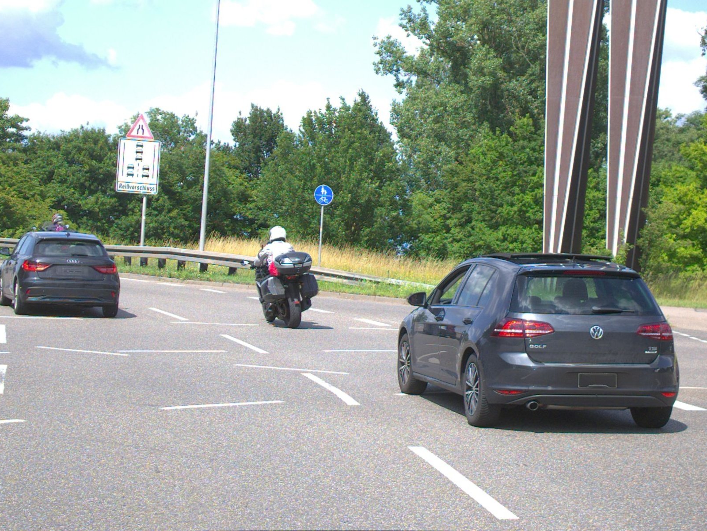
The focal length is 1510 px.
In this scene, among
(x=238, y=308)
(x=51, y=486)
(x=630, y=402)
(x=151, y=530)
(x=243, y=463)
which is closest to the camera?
(x=151, y=530)

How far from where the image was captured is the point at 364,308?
3109cm

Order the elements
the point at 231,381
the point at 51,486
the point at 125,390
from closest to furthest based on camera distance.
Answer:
the point at 51,486 < the point at 125,390 < the point at 231,381

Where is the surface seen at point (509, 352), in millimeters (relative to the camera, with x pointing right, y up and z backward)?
(1239, -680, -12023)

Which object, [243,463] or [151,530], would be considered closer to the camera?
[151,530]

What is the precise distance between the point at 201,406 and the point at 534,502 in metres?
5.37

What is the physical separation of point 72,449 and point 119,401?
3259mm

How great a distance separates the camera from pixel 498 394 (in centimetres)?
1240

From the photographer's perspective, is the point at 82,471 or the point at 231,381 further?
the point at 231,381

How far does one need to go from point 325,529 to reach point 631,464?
3589 mm

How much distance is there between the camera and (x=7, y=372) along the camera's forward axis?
1601 centimetres

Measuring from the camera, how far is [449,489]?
9.62 metres

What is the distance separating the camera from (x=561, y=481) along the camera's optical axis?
33.5ft

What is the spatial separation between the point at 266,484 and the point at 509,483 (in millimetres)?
1612

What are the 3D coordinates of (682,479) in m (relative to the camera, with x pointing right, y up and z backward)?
(2.26, -1.46, -10.43)

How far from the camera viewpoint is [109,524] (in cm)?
811

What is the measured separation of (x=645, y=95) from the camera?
45.3 metres

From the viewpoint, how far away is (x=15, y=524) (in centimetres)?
807

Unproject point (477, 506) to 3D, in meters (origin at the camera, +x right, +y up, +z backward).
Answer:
(0.75, -1.44, -9.14)

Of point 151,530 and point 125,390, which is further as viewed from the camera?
point 125,390

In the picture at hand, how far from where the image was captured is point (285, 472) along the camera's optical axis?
10.1 metres

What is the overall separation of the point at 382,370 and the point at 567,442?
20.7 ft

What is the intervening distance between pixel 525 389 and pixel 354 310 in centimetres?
1835
